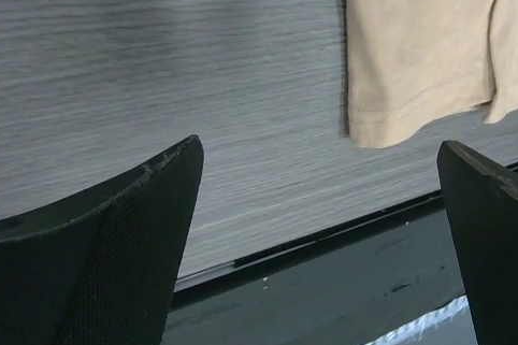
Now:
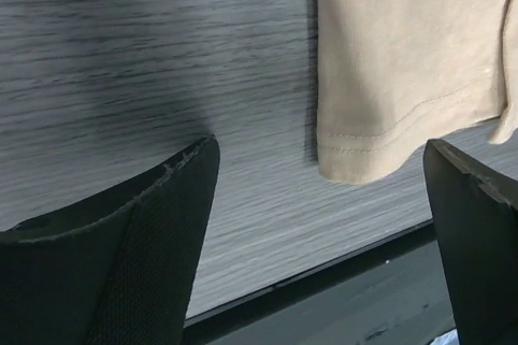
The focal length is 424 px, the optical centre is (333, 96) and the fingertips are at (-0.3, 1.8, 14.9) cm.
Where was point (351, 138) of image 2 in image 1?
[372, 113]
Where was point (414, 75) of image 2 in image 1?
[419, 68]
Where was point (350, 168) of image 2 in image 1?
[373, 135]
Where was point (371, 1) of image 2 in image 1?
[383, 14]
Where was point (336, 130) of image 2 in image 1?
[362, 108]
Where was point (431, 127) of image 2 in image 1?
[435, 108]
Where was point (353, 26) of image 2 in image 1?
[370, 31]
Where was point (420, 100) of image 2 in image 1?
[425, 87]
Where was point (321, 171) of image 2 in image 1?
[352, 139]
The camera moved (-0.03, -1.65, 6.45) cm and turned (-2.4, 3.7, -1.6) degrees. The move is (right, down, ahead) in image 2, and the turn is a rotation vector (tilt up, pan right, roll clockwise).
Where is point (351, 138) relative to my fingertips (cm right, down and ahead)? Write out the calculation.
In image 1: (372, 113)
Lens distortion: small
Without the rotation = (372, 113) rotated by (2.4, -3.7, 1.6) degrees = (344, 96)
Disparity in y = 96 − 138 = -42 px
Pixels from centre = 96 − 96 = 0 px
Depth = (focal length × move down − pixels from centre × move ahead) / disparity = (424 × (-1.65) − 0 × 6.45) / (-42) = (-699.6 − 0) / (-42) = -699.6 / (-42) = 16.7 cm
Right of the camera = (x − centre x) × depth / focal length = (351 − 333) × 16.7 / 424 = 0.7 cm
Down from the camera = (y − centre y) × depth / focal length = (138 − 96) × 16.7 / 424 = 1.7 cm
From the fingertips = (right, down, depth) − fingertips = (0.7, 1.7, 16.7) − (-0.3, 1.8, 14.9) = (1.0, -0.1, 1.8) cm
Between the fingers? maybe
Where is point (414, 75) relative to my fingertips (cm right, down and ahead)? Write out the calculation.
In image 1: (419, 68)
Lens distortion: small
Without the rotation = (419, 68) rotated by (2.4, -3.7, 1.6) degrees = (392, 53)
Disparity in x = 392 − 414 = -22 px
Pixels from centre = 392 − 333 = 59 px
Depth = (focal length × move right − pixels from centre × move ahead) / disparity = (424 × (-0.03) − 59 × 6.45) / (-22) = (-12.72 − 380.55) / (-22) = -393.27 / (-22) = 17.9 cm
Right of the camera = (x − centre x) × depth / focal length = (414 − 333) × 17.9 / 424 = 3.4 cm
Down from the camera = (y − centre y) × depth / focal length = (75 − 96) × 17.9 / 424 = -0.9 cm
From the fingertips = (right, down, depth) − fingertips = (3.4, -0.9, 17.9) − (-0.3, 1.8, 14.9) = (3.7, -2.7, 3.0) cm
Between the fingers? no
